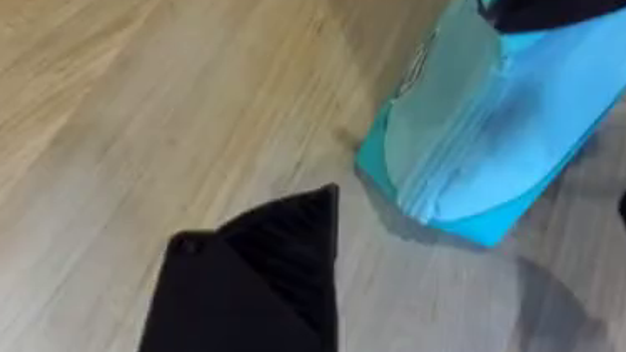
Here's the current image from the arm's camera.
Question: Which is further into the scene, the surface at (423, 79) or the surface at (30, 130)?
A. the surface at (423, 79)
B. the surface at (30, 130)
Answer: B

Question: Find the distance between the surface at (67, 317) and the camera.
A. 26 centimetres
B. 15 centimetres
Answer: A

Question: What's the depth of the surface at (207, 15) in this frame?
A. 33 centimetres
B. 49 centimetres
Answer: A

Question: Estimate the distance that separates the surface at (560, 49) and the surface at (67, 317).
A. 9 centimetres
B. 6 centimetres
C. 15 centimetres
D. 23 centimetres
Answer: D

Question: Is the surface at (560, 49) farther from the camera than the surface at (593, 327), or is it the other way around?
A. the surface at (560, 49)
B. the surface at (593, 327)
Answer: B

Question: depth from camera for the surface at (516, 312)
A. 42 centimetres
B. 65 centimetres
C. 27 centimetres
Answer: C

